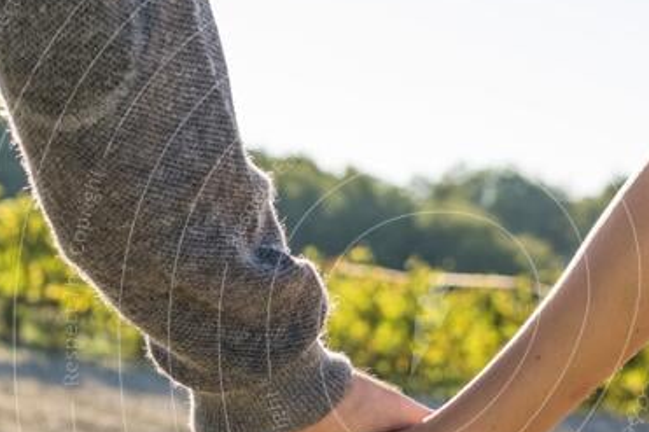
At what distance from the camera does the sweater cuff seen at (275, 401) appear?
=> Approx. 138.5 cm.
